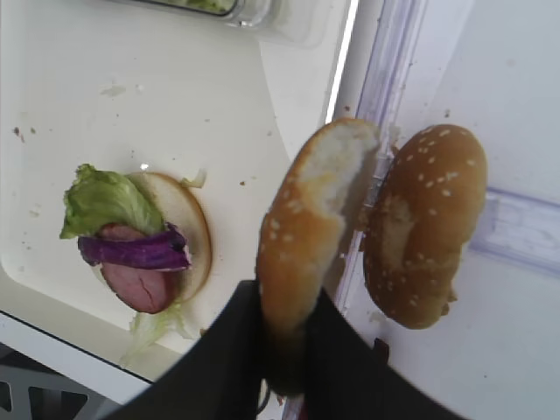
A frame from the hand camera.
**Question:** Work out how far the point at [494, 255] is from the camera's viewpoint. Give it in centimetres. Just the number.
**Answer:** 21.5

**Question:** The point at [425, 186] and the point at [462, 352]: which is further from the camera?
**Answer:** point at [462, 352]

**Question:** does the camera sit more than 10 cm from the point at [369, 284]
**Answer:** Yes.

